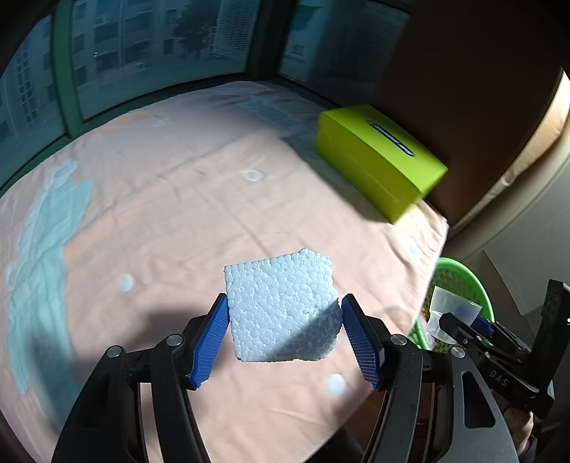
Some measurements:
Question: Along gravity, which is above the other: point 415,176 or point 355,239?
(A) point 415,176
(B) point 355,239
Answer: A

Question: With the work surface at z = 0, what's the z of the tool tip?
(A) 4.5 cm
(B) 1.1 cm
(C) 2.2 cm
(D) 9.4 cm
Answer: D

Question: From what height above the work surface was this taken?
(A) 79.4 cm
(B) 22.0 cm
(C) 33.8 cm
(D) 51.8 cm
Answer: B

